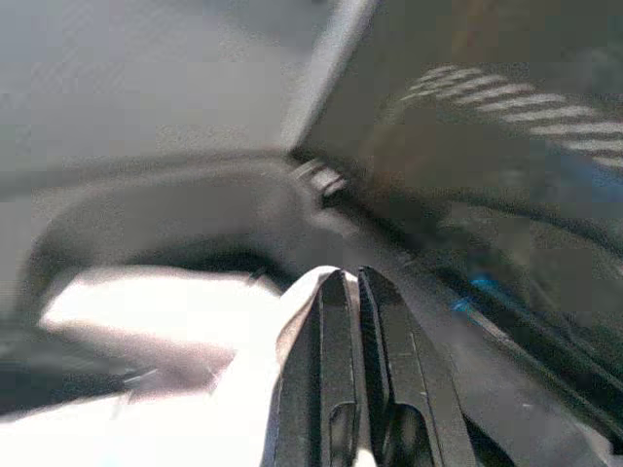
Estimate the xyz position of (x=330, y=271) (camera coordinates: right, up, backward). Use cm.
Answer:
(0.5, -1.1, -10.0)

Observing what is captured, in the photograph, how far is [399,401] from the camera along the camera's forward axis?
6.8 cm

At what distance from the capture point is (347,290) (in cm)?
9.0

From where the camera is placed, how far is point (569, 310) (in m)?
0.30

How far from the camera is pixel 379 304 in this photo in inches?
3.42

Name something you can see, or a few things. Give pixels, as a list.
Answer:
- white garment (175, 321)

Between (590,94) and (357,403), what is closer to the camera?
(357,403)

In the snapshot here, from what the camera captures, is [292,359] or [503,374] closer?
[292,359]

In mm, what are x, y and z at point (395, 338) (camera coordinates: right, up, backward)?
(17, -22, -78)

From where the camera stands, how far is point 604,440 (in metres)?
0.28

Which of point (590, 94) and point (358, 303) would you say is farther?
point (590, 94)

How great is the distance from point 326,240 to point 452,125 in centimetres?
15.2

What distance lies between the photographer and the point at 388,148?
0.38 meters

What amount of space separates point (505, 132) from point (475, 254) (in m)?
0.10

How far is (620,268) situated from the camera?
0.907ft

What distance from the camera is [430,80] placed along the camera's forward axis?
35.1cm

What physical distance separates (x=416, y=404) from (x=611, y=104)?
0.30 m

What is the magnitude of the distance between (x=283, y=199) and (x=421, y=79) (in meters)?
0.17
